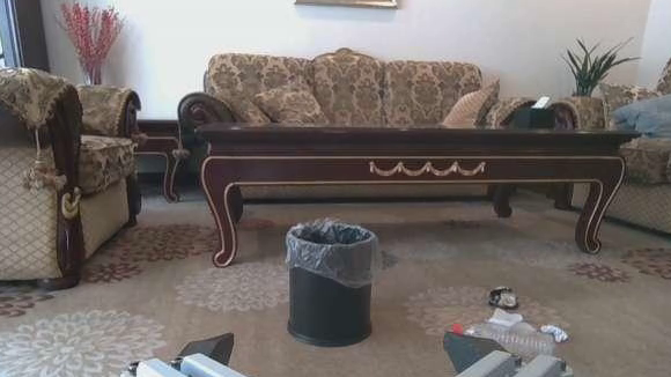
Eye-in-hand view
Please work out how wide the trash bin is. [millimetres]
About 201 mm.
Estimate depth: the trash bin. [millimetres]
About 1059 mm.
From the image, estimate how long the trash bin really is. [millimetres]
About 326 mm.
